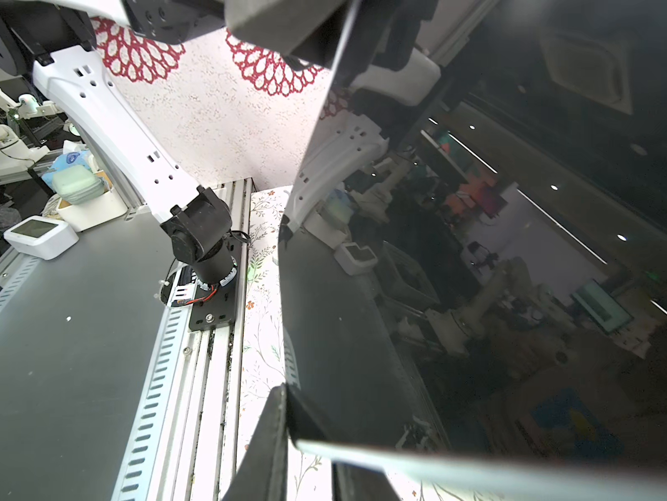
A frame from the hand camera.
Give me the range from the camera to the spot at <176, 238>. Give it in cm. That's 36.6cm.
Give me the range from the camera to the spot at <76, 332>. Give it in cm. That's 42.8cm.
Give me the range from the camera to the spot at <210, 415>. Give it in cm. That's 33.3cm.
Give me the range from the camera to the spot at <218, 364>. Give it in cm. That's 37.5cm.
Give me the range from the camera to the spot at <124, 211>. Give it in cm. That's 64.6cm.
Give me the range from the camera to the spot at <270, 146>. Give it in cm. That's 67.3cm.
